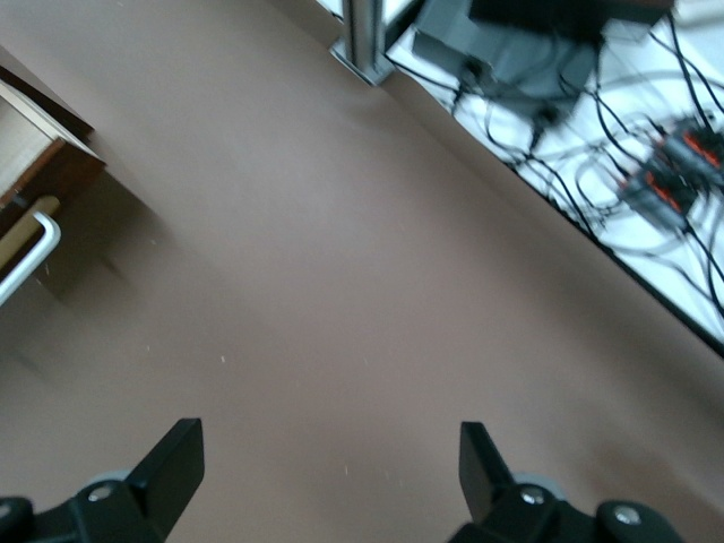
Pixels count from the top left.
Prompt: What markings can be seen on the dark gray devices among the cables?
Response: They have orange-red markings on them.

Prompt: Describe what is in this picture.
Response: Two black gripper fingers reach over a plain brownish surface, with a wooden item with a silver handle on the left and a bright area full of black cables and dark devices at the upper right.

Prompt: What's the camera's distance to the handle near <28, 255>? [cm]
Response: Estimated at 47.8 cm.

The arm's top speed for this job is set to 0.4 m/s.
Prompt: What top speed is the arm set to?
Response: The arm's top speed is set to 0.4 m/s.

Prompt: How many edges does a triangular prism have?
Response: A triangular prism has nine edges.

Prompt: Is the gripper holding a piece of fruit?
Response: No, it isn't.

